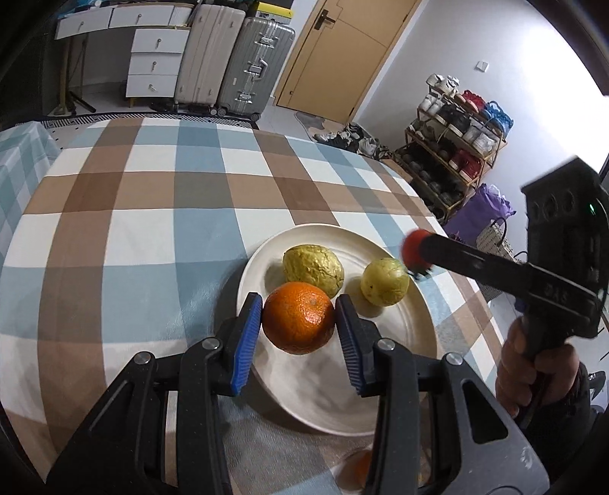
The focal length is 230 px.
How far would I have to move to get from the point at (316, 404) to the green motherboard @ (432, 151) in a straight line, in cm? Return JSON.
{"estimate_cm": null}
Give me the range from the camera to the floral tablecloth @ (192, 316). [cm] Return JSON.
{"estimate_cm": null}
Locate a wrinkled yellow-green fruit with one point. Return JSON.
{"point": [313, 270]}
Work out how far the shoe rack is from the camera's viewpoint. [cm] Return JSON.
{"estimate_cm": 152.6}
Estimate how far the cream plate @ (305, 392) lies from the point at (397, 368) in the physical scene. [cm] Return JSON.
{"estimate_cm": 13.5}
